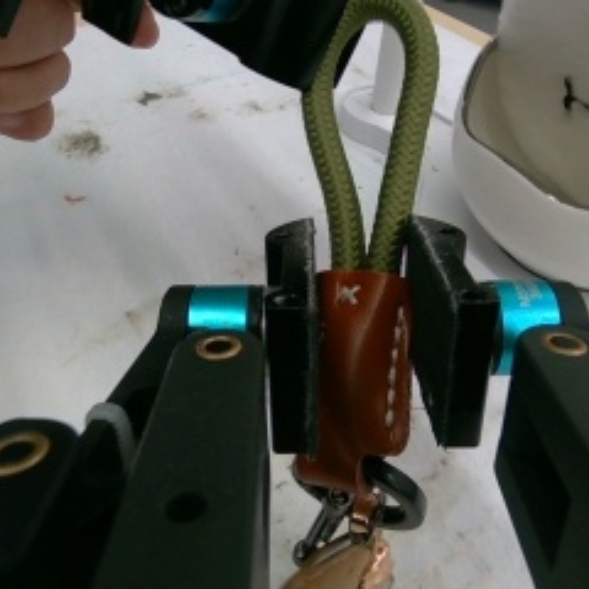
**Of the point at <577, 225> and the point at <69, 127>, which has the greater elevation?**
the point at <577, 225>

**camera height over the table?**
6.9 inches

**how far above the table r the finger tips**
3.6 inches

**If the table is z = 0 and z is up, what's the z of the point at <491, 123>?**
2.3 inches

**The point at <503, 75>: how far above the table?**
3.0 inches

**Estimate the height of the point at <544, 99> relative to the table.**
2.8 inches

